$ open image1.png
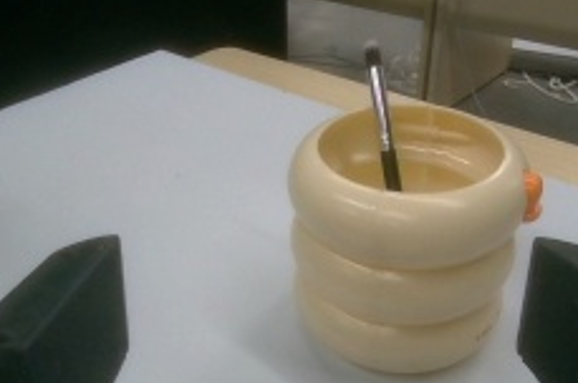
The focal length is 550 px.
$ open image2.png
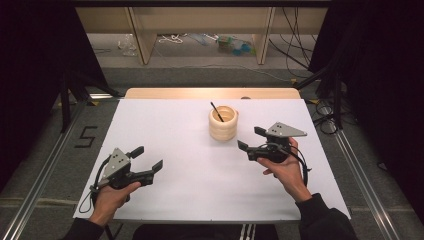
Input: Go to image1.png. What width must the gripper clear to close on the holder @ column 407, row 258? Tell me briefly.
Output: Around 95 mm, I'd say.
